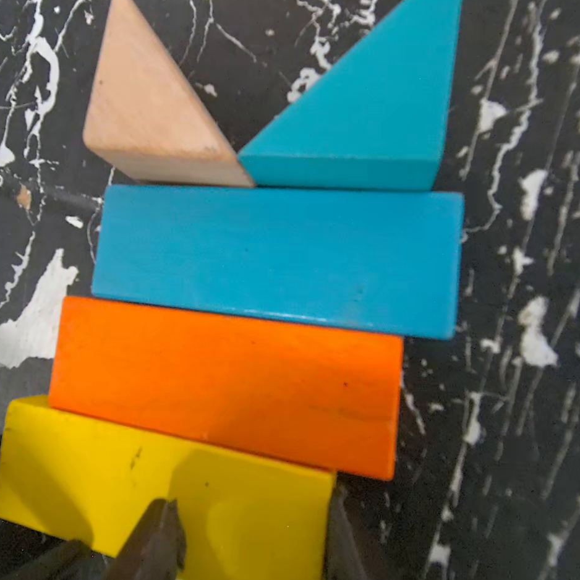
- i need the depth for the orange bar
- About 8.2 cm
